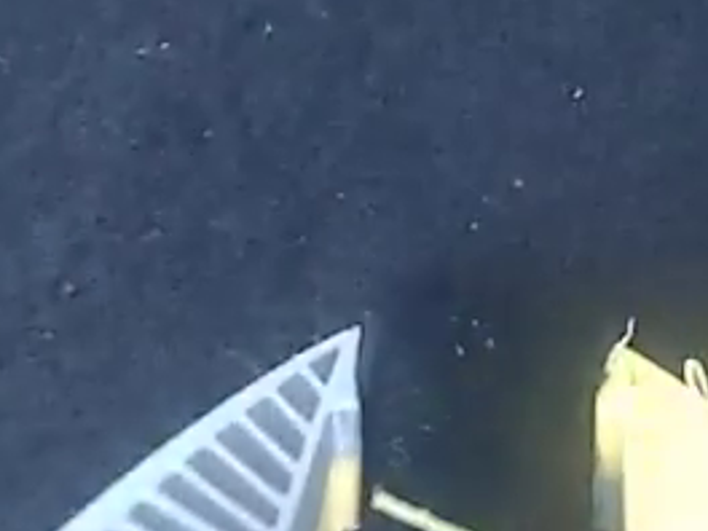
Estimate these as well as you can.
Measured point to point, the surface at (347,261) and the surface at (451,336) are 0.6 inches apart.
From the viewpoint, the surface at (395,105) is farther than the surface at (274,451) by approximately 1.0 inches.
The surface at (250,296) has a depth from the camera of 5.6 inches.
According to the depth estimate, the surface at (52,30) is 5.3 inches from the camera.
